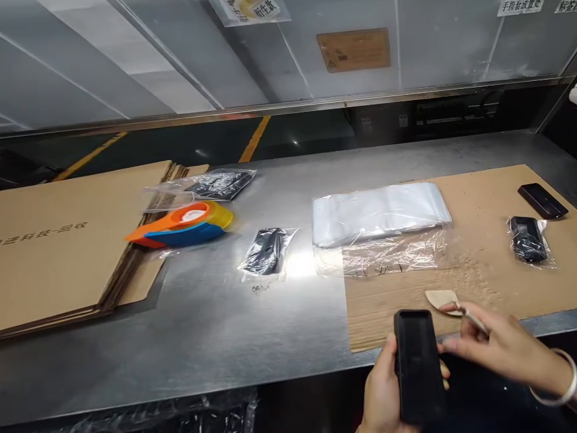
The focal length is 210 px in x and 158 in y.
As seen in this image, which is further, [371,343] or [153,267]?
[153,267]

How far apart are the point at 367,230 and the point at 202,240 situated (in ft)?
1.302

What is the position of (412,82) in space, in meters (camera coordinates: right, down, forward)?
(0.268, -0.434, 0.432)

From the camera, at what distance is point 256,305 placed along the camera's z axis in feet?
1.516

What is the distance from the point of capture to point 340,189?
57.9 centimetres

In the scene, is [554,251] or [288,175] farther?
[288,175]

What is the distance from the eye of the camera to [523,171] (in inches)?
13.36

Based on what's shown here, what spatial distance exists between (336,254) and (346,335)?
0.603ft

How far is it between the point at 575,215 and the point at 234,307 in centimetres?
73.8

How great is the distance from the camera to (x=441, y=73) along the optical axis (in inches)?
15.37

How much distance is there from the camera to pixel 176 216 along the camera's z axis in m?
0.663

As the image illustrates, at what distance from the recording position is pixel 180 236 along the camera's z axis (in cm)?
64.1

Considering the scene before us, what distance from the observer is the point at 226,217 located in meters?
0.660

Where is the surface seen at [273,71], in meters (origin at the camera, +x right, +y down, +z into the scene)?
(-0.030, -0.435, 0.546)

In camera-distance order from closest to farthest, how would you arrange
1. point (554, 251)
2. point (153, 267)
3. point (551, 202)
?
point (554, 251)
point (551, 202)
point (153, 267)

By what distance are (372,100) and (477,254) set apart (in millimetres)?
565

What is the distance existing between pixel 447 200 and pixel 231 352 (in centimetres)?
55.0

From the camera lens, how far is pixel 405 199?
413mm

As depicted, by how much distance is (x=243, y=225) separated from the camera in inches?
25.01

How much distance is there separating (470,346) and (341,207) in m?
0.398

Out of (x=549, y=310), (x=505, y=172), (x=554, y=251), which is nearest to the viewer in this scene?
(x=549, y=310)

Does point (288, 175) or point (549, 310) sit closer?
point (549, 310)

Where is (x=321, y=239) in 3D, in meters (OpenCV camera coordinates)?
(0.062, 0.067, 0.472)
